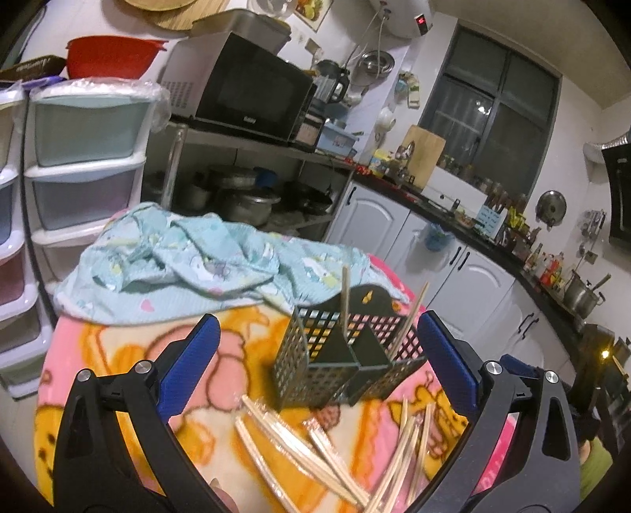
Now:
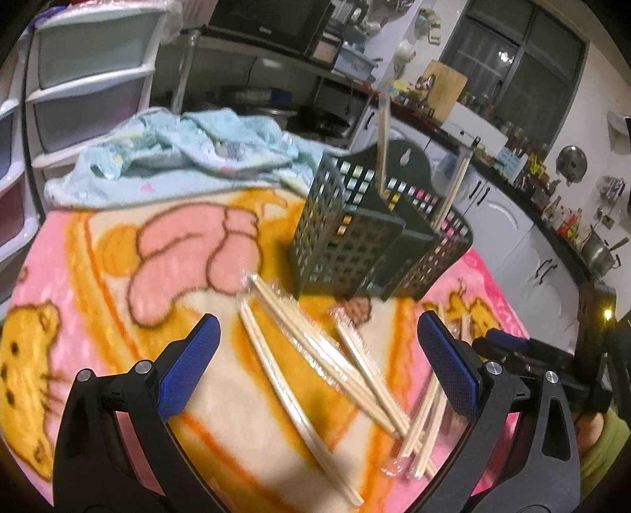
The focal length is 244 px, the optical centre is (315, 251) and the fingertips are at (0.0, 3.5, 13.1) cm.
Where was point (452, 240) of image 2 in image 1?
[405, 363]
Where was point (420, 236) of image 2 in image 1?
[375, 368]
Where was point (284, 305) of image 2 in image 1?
[268, 419]
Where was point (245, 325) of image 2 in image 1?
[239, 434]
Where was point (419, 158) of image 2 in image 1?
[380, 295]
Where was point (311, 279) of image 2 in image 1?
[289, 399]
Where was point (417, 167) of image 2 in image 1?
[378, 302]
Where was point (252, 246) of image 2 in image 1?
[241, 369]
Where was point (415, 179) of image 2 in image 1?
[377, 311]
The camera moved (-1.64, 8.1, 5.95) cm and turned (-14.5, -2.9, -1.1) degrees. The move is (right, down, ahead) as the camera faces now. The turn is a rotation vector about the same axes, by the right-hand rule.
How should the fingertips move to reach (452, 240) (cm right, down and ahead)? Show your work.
In image 1: (405, 363)
Lens distortion: too large to triangulate
Estimated depth ≈ 22.1 cm
Right of the camera ≈ 14.0 cm
Down from the camera ≈ -1.1 cm
Offset = (right, down, depth) − fingertips = (14.0, -1.1, 22.1) − (0.0, 3.5, 13.1) = (14.0, -4.6, 9.0) cm
Between the fingers? no
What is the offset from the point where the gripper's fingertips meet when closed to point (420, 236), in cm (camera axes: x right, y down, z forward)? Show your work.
In image 1: (375, 368)
Lens distortion: too large to triangulate
Estimated depth ≈ 20.7 cm
Right of the camera ≈ 9.5 cm
Down from the camera ≈ -1.4 cm
Offset = (right, down, depth) − fingertips = (9.5, -1.4, 20.7) − (0.0, 3.5, 13.1) = (9.5, -4.9, 7.6) cm
Between the fingers? no
